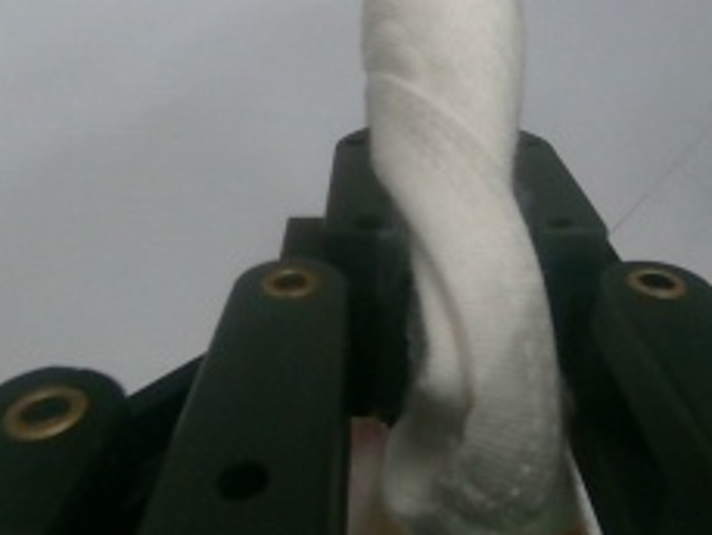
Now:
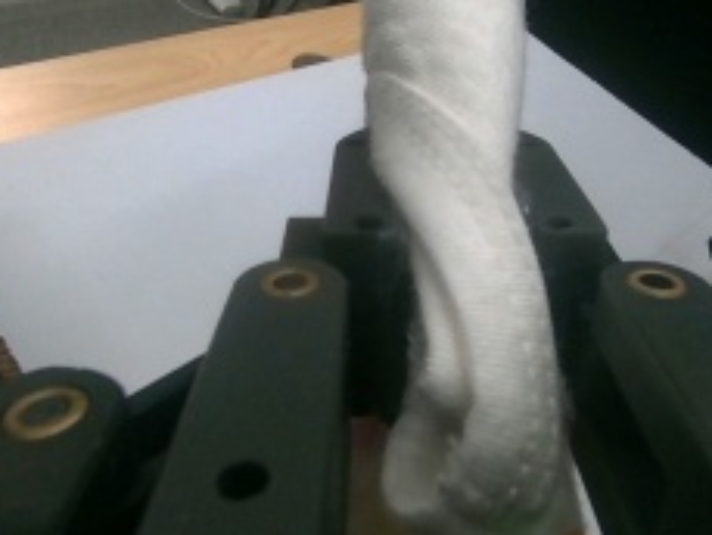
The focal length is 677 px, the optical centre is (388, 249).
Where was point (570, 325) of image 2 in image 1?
on the gripper
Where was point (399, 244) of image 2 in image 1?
moved
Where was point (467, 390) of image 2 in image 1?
moved
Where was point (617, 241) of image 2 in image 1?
[687, 64]
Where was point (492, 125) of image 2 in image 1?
moved
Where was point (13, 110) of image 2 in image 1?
out of view
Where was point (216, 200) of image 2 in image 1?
[4, 65]
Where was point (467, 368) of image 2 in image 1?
moved
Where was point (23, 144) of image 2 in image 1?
out of view
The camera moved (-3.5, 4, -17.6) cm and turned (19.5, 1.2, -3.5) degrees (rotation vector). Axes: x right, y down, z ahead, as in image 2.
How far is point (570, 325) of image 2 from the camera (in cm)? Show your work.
Match in image 1: it moves with the camera, so can't triangulate
Depth by eye ≈ 9.2 cm
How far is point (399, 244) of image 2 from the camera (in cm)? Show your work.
Match in image 1: it moved, so can't triangulate
Depth by eye ≈ 8.9 cm
